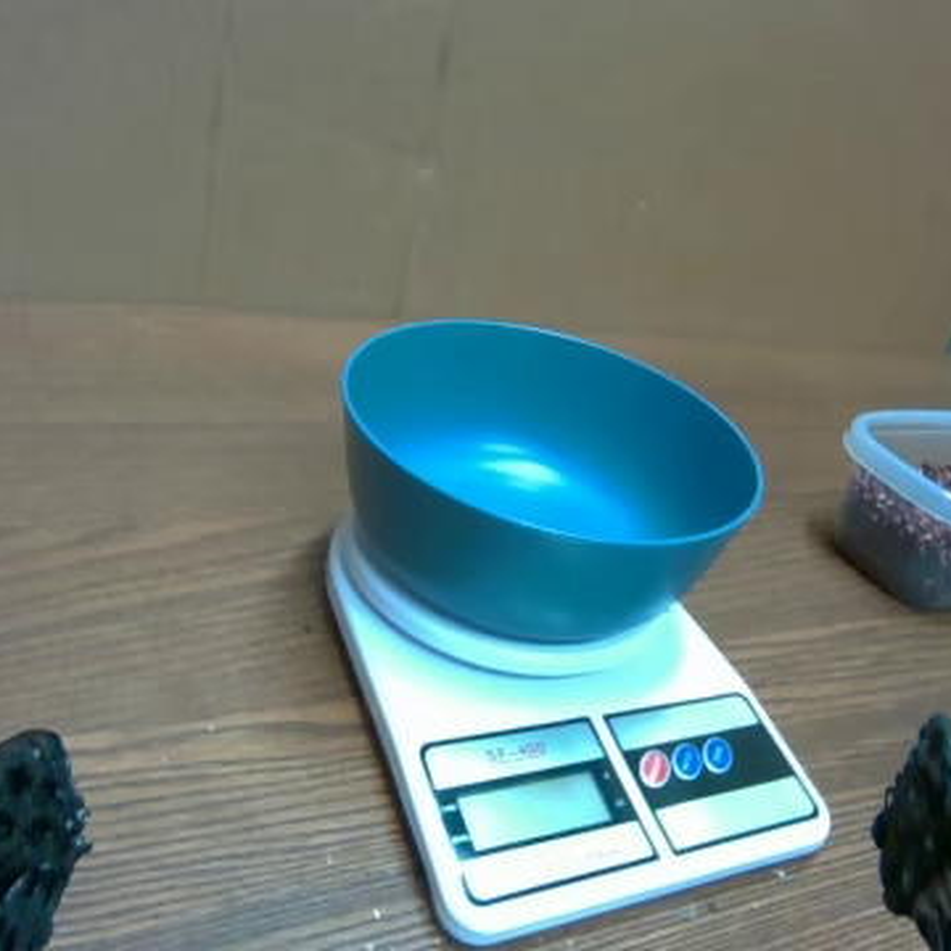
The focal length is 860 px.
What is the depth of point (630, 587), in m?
0.292
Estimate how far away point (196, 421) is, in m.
0.466
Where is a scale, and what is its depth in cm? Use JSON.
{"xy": [606, 788], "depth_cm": 29.4}
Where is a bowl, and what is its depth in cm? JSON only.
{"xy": [558, 476], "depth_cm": 41.7}
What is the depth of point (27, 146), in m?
0.510
